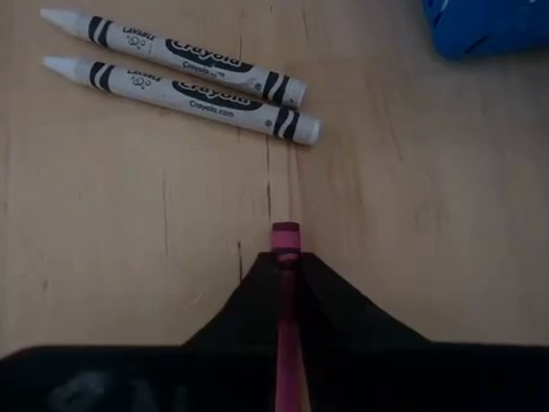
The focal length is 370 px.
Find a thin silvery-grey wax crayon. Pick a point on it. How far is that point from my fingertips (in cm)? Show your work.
Where the fingertips would meet: at (287, 273), depth: about 11.0 cm
Thin silvery-grey wax crayon: at (198, 101), depth: about 9.5 cm
Forward = object depth - fingertip depth = 9.5 - 11.0 = -1.5 cm
Right of the fingertips: about -2.4 cm
Down from the fingertips: about -4.7 cm
Distance = sqrt(forward^2 + right^2 + down^2) = sqrt((-1.5)^2 + (-2.4)^2 + (-4.7)^2) = 5.5 cm
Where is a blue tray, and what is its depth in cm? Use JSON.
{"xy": [480, 28], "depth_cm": 9.9}
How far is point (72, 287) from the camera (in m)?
0.091
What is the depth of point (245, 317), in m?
0.068
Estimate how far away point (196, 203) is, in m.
0.095
